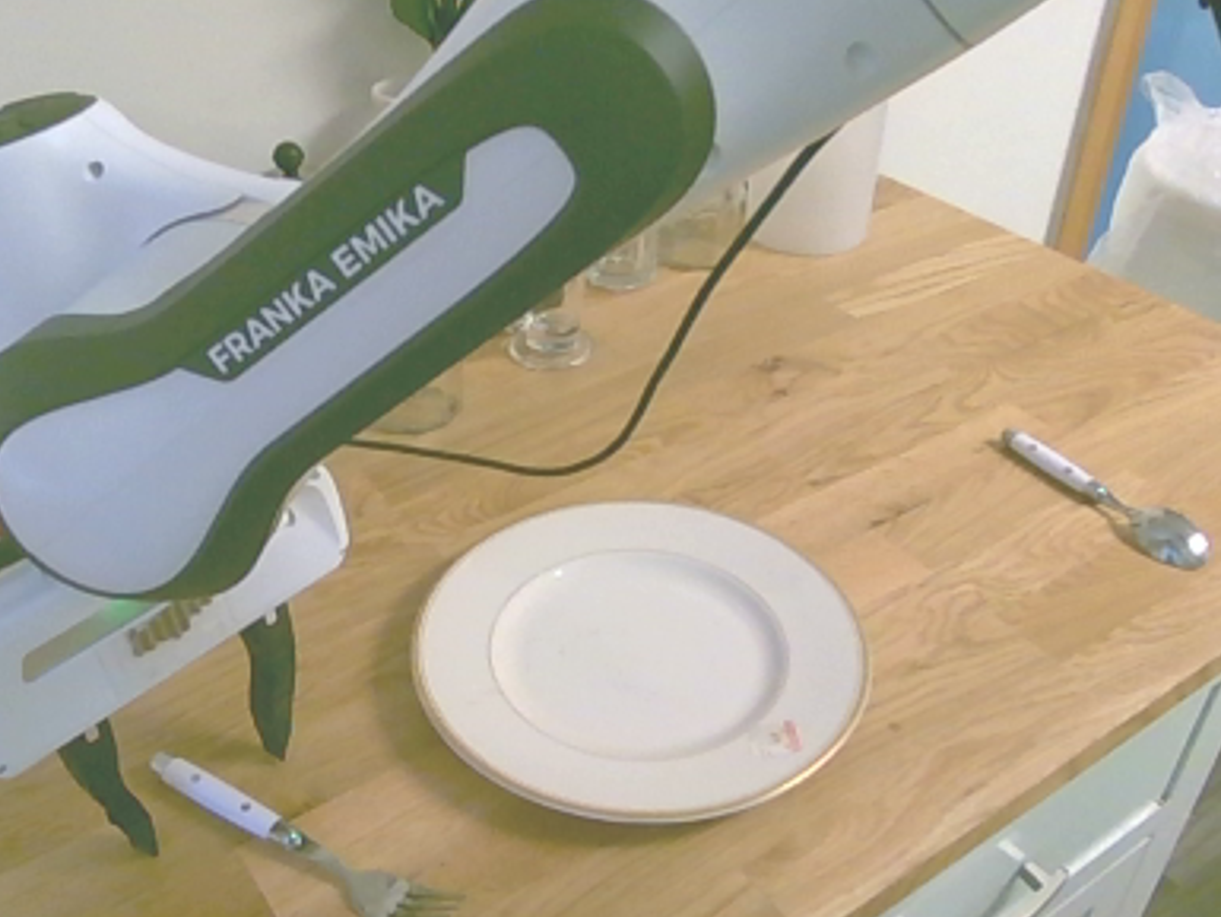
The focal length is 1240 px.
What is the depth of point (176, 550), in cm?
36.8
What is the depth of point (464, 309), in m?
0.32
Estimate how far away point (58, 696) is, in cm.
52.8
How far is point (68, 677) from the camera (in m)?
0.53
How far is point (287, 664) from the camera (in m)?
0.63
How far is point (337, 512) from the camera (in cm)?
60.7
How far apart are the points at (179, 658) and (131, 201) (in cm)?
22.5
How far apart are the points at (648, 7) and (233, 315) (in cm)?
13.2
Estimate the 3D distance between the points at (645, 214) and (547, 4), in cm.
5.5
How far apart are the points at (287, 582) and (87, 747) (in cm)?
11.7
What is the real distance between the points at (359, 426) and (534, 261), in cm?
7.1
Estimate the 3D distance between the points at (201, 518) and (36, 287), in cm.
13.4
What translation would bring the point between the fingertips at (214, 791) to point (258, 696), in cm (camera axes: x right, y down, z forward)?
2.1, -4.8, 0.7
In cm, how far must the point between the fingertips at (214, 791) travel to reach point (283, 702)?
5.8
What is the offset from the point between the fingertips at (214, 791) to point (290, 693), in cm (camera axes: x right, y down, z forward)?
3.9, -5.0, 0.1
